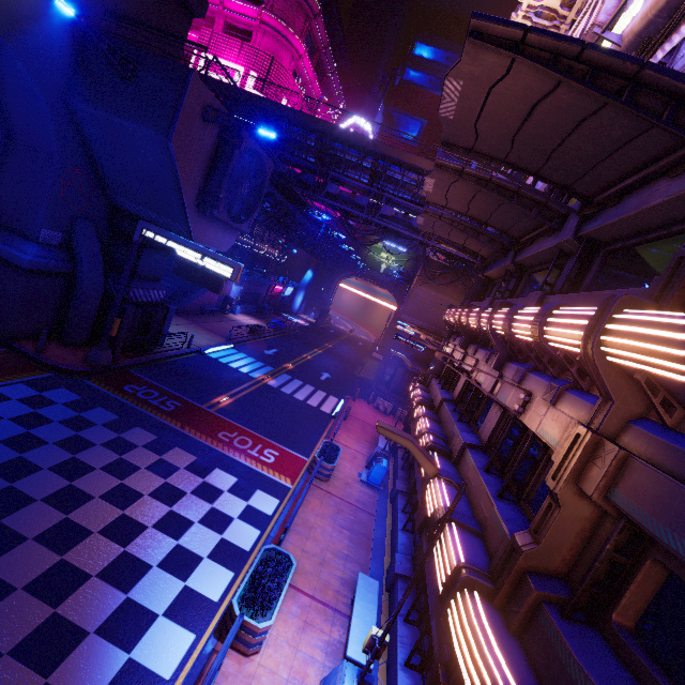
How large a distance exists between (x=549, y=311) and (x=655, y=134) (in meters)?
3.34

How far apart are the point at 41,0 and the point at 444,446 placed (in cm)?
2049

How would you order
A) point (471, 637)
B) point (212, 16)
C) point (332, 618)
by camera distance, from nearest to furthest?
point (471, 637) < point (332, 618) < point (212, 16)

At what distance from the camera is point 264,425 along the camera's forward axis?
1816cm

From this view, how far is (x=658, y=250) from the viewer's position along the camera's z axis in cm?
667

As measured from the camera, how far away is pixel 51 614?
6.95m

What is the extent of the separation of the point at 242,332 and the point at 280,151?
16618 mm

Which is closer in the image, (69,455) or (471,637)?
(471,637)

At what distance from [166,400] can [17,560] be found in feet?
30.0

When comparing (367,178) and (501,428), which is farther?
(367,178)

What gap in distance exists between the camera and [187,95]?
13172 millimetres

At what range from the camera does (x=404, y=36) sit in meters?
71.4

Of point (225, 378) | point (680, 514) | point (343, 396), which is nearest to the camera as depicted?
point (680, 514)

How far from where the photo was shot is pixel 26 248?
14922mm

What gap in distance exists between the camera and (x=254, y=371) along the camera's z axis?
25.2 meters

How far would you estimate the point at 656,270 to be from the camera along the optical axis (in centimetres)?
649

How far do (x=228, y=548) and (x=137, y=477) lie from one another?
3.90 meters

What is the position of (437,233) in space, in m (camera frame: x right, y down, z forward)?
(5.08, -5.82, 18.36)

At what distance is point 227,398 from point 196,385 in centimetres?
188

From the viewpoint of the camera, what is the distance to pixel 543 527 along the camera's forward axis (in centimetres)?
504

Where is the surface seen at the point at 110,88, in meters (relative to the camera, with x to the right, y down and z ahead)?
(-9.19, -10.08, 13.58)

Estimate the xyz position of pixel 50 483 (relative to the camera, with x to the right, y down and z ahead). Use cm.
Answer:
(-830, 400, 974)

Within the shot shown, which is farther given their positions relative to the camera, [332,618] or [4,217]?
[4,217]
